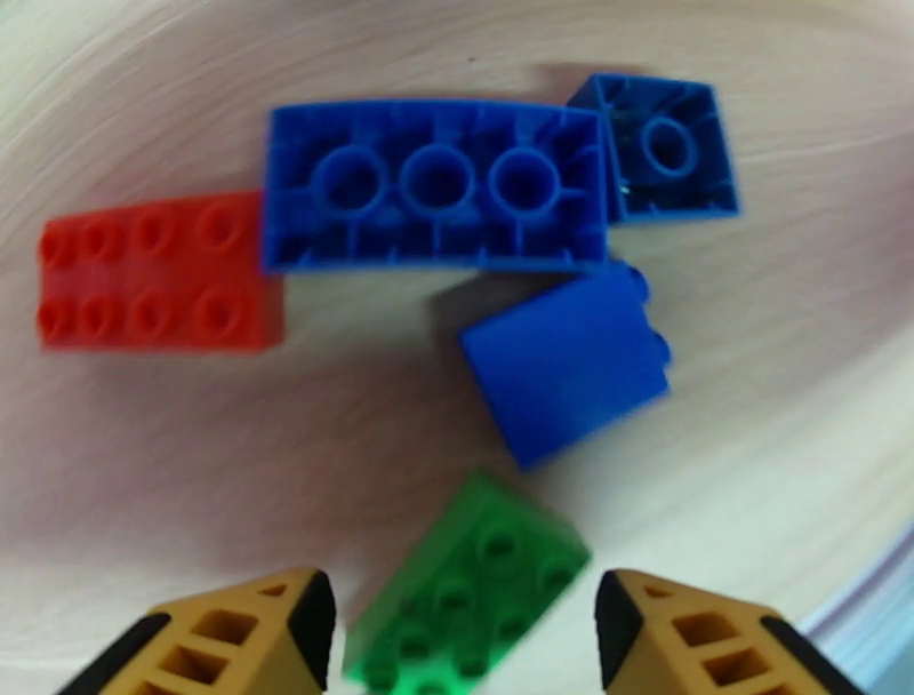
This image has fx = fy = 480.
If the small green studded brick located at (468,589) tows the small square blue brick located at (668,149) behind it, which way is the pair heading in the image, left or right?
left
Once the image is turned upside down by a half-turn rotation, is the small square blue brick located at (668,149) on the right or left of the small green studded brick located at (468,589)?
left
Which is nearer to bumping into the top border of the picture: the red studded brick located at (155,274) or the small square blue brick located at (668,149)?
the small square blue brick
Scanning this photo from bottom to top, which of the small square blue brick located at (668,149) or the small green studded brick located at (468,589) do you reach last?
the small square blue brick
